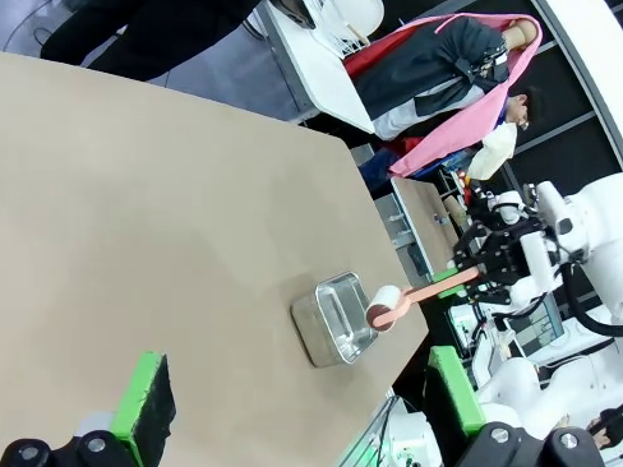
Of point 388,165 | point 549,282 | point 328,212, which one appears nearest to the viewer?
point 549,282

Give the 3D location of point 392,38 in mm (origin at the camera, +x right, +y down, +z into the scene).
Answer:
(386, -912, 2029)

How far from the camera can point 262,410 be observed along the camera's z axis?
1.735 feet

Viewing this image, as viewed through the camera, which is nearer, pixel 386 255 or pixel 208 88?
pixel 386 255

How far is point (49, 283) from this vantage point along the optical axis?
1.173ft

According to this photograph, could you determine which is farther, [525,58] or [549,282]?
[525,58]

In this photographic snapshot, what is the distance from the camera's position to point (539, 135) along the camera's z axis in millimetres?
4250

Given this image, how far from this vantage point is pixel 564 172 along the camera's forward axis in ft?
13.742

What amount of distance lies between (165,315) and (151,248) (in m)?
0.078

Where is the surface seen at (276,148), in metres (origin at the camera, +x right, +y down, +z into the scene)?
(-0.067, -0.163, 0.878)

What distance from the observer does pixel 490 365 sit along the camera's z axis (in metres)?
2.414

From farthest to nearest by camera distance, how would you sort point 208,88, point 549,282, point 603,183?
point 208,88
point 603,183
point 549,282

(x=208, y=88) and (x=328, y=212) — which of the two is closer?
(x=328, y=212)

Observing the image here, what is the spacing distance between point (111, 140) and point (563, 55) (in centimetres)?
479.4

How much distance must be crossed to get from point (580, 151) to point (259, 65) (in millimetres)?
3214

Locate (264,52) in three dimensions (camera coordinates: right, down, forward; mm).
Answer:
(-370, -1470, 3571)

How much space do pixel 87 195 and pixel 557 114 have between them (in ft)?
15.528

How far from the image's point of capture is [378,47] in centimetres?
205.3

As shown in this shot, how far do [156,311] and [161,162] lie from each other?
204mm

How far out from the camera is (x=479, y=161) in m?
3.060

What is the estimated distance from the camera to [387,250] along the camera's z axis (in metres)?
1.199

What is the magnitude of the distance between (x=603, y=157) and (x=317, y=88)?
392.3 centimetres

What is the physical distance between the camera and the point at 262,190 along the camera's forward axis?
760 millimetres
